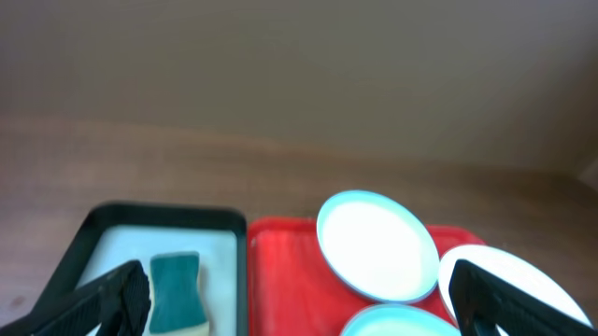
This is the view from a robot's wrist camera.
With the gripper at the image centre, which of its sides is less likely to bump the sponge seen at <179, 320>, right or left?
Options: left | right
right
Which direction, right or left, do you sweep the sponge seen at <179, 320> to get it farther from the gripper, as the camera sees it?
Options: right | left
left
